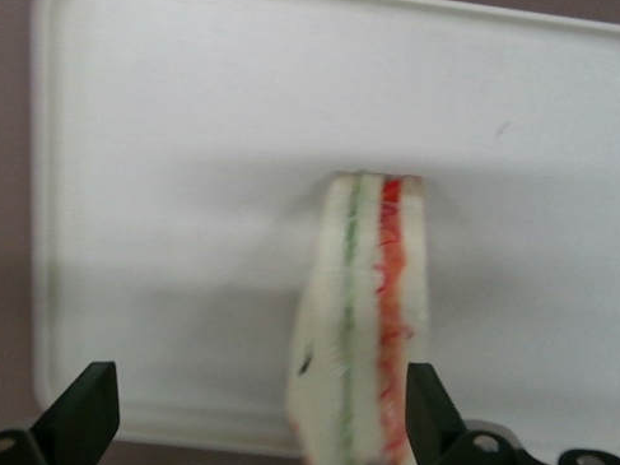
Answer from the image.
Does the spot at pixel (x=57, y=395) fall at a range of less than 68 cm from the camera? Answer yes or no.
yes

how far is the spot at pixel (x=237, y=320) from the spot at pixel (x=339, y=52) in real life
16.1 cm

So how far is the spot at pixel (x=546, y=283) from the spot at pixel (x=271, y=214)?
16.6 cm

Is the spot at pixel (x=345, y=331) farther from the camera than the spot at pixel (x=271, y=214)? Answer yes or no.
no

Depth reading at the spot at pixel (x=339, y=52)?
25.4 cm

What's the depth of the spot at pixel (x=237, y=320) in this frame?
29.3 cm

